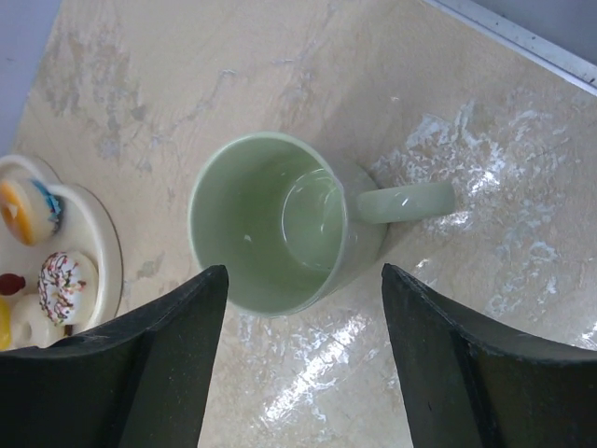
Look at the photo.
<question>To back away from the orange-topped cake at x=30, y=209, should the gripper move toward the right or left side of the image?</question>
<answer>Right</answer>
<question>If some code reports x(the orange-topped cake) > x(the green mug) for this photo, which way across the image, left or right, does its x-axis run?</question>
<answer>Left</answer>
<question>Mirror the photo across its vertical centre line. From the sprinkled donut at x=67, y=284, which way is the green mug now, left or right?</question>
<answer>Left</answer>
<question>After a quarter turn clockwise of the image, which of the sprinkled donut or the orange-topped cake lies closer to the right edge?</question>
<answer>The orange-topped cake</answer>
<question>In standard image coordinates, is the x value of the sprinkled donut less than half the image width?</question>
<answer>Yes</answer>
